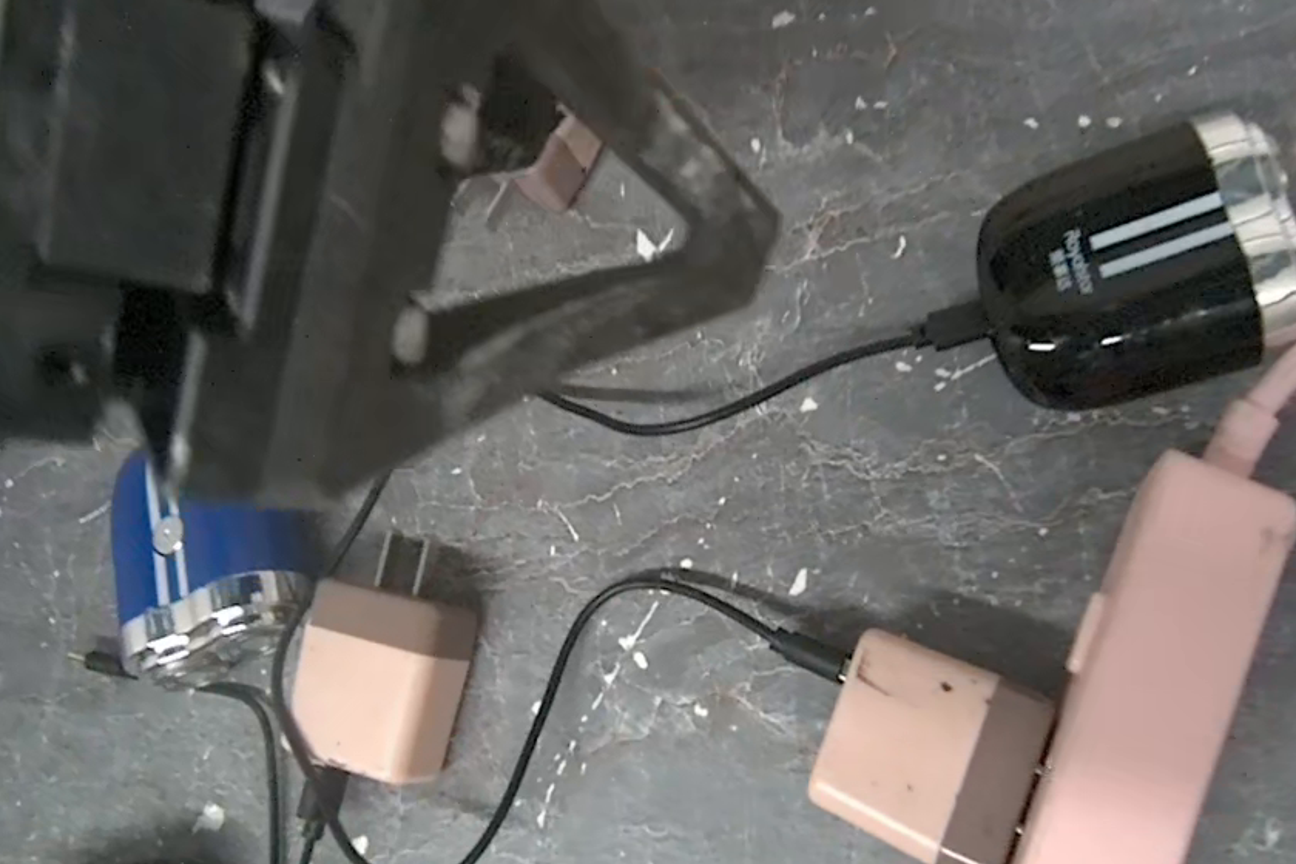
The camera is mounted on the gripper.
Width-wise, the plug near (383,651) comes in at 46 mm.
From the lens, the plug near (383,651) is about 273 mm away.
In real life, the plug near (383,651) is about 66 mm long.
